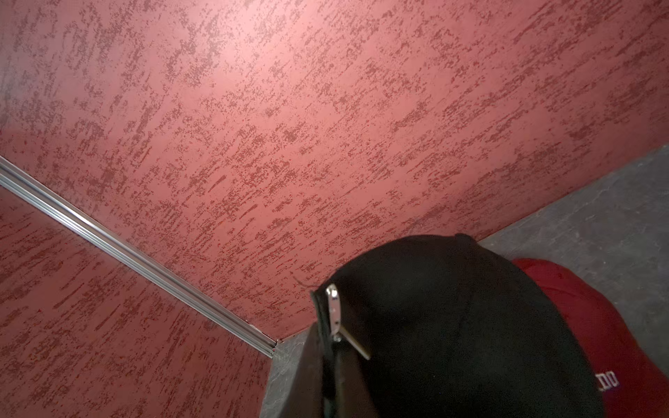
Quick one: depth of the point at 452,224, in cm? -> The camera is 52.0 centimetres from the point at 452,224.
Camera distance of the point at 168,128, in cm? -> It's about 45.2 centimetres away.
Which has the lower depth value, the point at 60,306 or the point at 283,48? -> The point at 283,48, by the look of it.
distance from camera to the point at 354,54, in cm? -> It's 36.9 centimetres away.
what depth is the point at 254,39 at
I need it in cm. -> Approximately 36.8 centimetres.
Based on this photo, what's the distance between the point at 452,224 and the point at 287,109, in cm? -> 41.3 centimetres
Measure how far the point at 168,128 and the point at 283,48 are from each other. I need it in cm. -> The distance is about 26.8 centimetres.
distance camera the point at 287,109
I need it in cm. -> Close to 41.8 centimetres.
